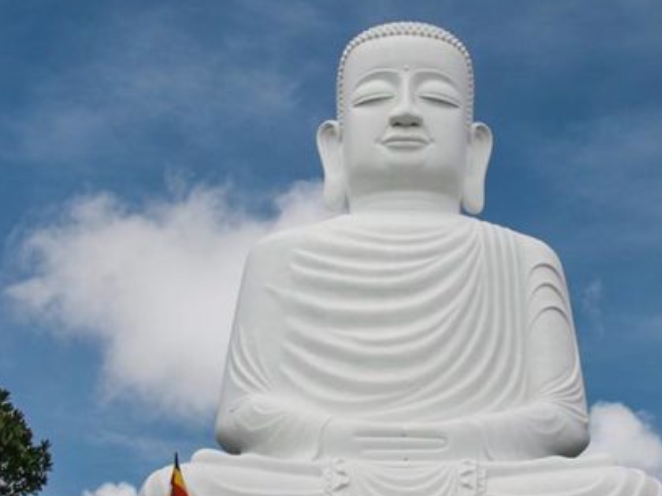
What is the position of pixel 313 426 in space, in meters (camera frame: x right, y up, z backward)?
(-0.26, -2.61, -22.66)

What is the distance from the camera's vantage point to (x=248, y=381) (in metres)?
24.7

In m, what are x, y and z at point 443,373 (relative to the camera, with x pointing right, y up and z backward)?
(1.74, -1.94, -23.95)

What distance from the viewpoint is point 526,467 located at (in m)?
21.6

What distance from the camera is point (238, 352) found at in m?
25.2

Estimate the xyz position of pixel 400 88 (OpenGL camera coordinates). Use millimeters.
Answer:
(1200, 2719, -26604)

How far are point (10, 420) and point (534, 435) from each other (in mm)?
7668

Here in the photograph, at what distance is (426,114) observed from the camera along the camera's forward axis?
1041 inches

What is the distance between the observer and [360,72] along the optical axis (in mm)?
27225

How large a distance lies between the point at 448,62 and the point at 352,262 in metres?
4.25

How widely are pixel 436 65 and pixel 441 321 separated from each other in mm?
4926

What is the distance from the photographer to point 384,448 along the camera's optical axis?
22.4 meters

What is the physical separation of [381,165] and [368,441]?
5.89m

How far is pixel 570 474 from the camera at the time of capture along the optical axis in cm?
2143

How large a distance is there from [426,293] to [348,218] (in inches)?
89.0

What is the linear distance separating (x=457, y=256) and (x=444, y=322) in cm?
131

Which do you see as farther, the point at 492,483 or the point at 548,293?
the point at 548,293

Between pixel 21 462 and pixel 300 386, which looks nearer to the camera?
pixel 21 462

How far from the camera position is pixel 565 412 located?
2341 centimetres

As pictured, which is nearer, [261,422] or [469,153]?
[261,422]

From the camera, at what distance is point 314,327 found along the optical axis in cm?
2485
